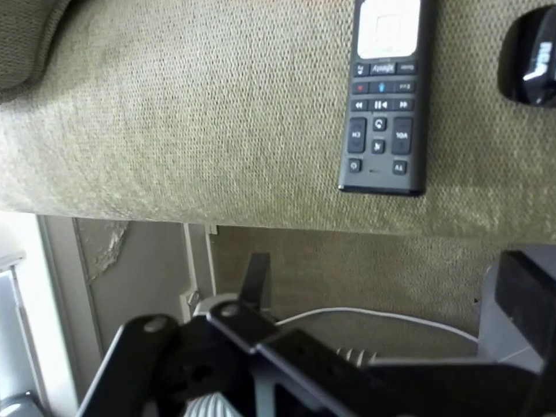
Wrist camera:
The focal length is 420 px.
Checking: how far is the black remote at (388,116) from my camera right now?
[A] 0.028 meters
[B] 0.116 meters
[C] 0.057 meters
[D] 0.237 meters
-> D
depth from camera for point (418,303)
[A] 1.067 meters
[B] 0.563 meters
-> A
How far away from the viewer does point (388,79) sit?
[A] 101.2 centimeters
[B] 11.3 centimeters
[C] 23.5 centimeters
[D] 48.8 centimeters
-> C
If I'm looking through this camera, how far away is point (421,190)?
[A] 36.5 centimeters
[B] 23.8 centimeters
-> B
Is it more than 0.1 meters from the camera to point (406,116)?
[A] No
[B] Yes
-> B
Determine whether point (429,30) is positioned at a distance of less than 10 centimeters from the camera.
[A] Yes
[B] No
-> B
